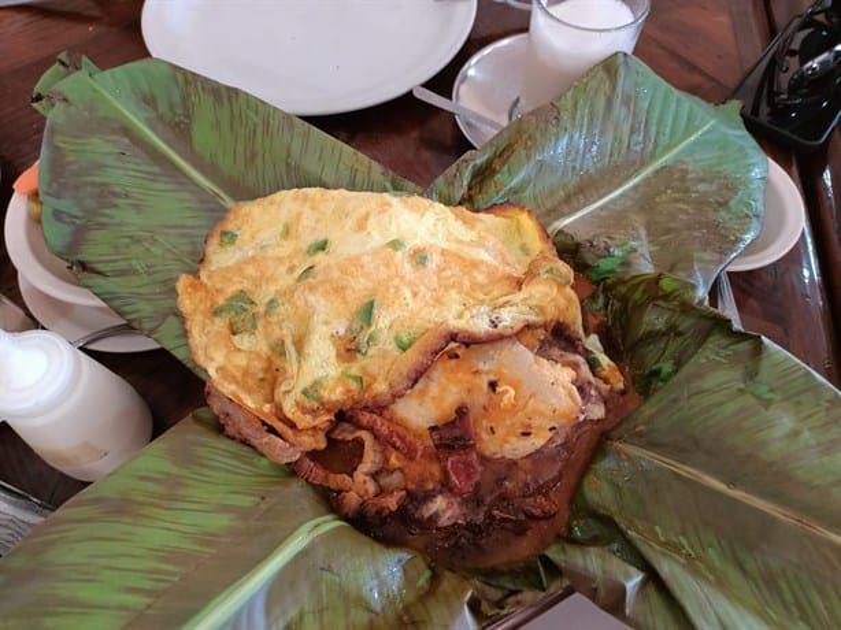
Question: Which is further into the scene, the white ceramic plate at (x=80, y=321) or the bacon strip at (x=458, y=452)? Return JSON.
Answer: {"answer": "white ceramic plate"}

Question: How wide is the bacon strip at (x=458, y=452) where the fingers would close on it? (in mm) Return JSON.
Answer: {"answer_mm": 18}

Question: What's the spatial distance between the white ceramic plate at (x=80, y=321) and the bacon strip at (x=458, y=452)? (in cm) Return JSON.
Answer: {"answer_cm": 27.2}

